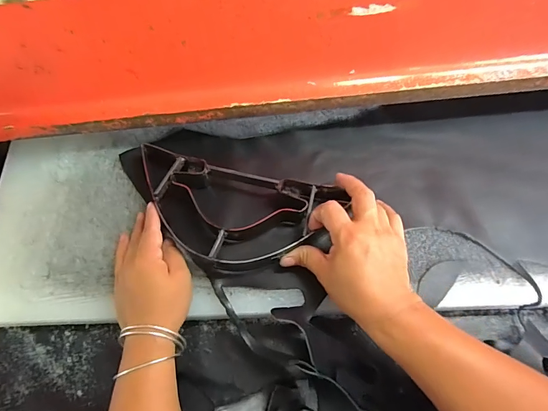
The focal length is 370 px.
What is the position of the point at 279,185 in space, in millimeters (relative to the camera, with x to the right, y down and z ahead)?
(5, -23, 423)

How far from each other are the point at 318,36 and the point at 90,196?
33.3cm

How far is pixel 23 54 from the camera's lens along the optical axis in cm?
36.2

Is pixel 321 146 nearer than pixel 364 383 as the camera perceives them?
No

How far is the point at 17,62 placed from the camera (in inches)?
14.64

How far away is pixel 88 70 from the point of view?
0.389m

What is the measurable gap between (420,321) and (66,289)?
14.66 inches

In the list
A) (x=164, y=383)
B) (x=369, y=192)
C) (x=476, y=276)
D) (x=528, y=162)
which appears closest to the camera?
(x=164, y=383)

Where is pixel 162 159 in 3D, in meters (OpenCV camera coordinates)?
(-0.136, -0.055, 0.438)

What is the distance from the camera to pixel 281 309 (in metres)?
0.391

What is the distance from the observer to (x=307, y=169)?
1.523 ft

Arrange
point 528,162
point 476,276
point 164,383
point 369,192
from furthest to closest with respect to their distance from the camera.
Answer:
point 528,162 → point 476,276 → point 369,192 → point 164,383

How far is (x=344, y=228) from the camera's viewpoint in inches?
13.90

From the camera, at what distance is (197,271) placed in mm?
410

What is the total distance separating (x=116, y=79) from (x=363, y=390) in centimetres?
42.5

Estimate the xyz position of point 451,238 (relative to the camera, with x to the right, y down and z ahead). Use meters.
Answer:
(0.195, 0.037, 0.427)

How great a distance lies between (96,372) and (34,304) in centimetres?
10.5

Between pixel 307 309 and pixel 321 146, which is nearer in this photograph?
pixel 307 309

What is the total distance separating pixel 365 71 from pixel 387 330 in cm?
27.8

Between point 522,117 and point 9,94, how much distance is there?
2.015 ft

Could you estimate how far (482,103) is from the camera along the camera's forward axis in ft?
1.581

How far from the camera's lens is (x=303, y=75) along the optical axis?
1.373ft

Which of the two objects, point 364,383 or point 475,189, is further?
point 475,189
